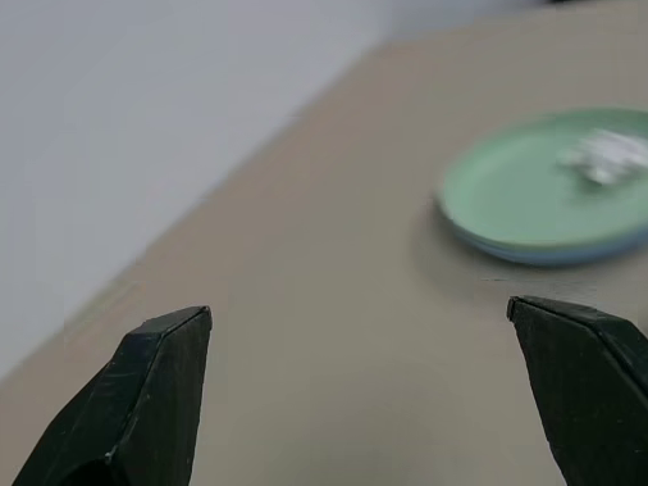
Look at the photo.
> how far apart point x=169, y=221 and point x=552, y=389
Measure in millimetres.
640
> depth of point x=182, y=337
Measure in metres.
0.084
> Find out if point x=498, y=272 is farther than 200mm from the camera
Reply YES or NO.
YES
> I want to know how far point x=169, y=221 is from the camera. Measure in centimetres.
67.6
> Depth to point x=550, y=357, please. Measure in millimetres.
91
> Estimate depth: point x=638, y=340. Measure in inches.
2.9
